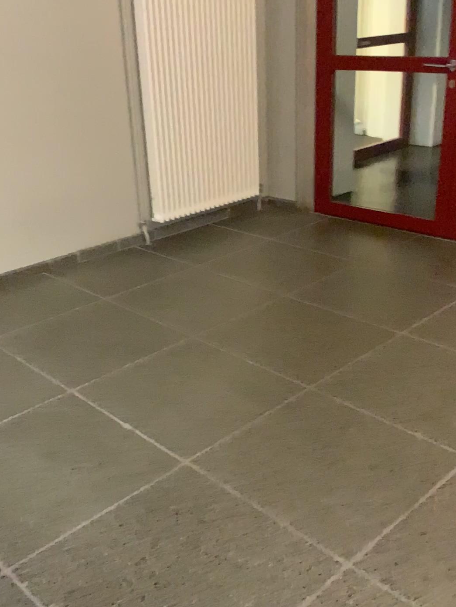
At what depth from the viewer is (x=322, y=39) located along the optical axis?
15.4 ft

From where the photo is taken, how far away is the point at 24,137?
12.9ft

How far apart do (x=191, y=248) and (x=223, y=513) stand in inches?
101

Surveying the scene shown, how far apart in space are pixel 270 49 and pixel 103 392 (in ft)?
9.93

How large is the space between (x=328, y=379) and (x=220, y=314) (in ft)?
2.75

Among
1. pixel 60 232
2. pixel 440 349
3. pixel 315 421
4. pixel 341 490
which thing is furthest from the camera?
pixel 60 232

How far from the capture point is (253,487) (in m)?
2.26

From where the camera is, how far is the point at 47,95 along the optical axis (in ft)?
13.0

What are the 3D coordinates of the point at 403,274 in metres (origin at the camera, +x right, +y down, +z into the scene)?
(1.00, -0.16, 3.93)

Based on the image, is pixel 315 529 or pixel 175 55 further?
pixel 175 55

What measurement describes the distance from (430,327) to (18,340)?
1.97 meters

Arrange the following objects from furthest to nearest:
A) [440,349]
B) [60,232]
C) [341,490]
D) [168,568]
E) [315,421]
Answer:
[60,232] → [440,349] → [315,421] → [341,490] → [168,568]

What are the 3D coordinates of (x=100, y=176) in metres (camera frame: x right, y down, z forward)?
(-0.81, -0.80, 4.37)

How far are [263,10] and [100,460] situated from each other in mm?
3508

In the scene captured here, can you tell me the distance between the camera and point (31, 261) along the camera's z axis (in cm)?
418

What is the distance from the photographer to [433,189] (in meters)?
4.80

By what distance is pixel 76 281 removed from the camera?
13.3 feet

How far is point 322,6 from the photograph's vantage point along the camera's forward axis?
15.0ft

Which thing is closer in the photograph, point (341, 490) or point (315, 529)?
point (315, 529)

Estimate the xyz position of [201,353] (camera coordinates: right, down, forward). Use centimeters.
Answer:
(-12, 23, 315)

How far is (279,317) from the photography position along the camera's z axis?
137 inches

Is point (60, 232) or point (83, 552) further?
point (60, 232)

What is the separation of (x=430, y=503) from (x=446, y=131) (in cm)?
268
